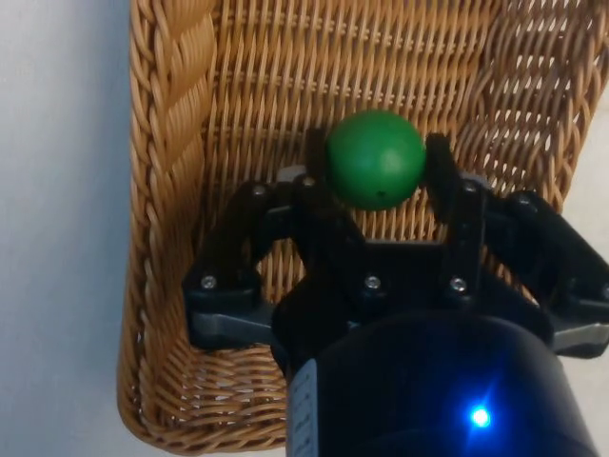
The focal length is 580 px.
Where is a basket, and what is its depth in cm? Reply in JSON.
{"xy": [171, 189], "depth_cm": 23.3}
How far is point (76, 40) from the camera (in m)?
0.251
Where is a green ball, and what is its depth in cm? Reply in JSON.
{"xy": [376, 159], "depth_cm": 21.0}
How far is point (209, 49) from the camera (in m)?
0.247
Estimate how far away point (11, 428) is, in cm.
32.3
